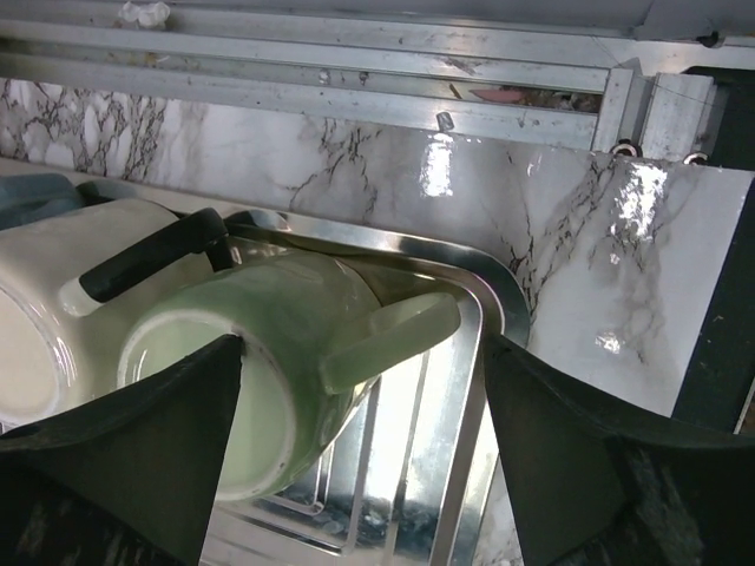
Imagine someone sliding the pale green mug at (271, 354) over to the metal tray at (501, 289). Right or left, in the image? right
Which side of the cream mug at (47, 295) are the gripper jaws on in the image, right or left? right
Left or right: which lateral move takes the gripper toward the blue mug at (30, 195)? left
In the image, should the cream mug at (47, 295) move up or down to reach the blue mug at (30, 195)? up
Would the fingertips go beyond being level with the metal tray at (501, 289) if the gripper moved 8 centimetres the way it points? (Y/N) Y
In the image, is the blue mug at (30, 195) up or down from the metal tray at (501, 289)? up
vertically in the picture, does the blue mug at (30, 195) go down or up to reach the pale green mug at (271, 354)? down
